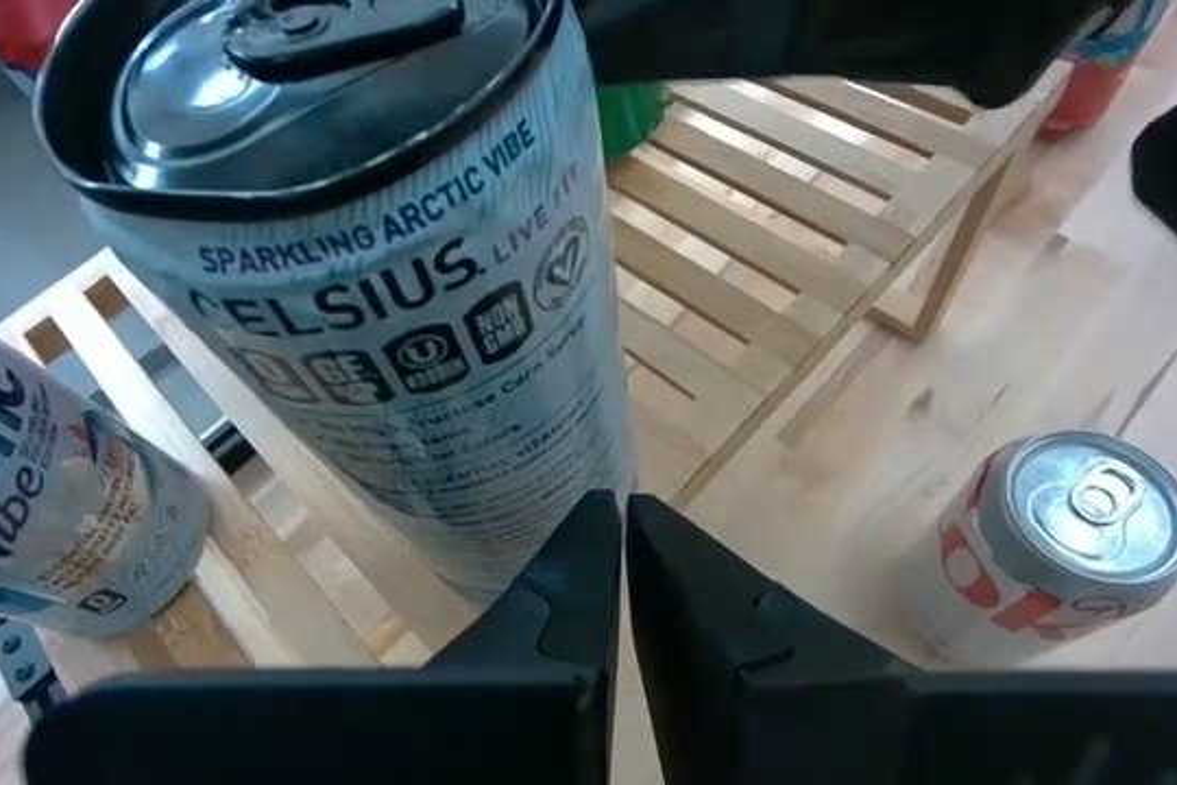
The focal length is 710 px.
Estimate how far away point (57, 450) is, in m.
0.16
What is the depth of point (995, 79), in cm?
11.6
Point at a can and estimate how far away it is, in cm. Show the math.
Location: (1053, 552)
Edge pixels: (1005, 445), (1081, 635)
Size in pixels = √((1081 - 1005)² + (635 - 445)²) = 205 px
True size ≈ 6.9 cm
Distance from the camera = focal length × true size / size in pixels = 710 × 6.9 / 205 = 23.9 cm
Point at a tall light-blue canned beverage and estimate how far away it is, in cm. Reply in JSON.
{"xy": [325, 155], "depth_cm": 6.0}
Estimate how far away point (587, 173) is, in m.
0.08
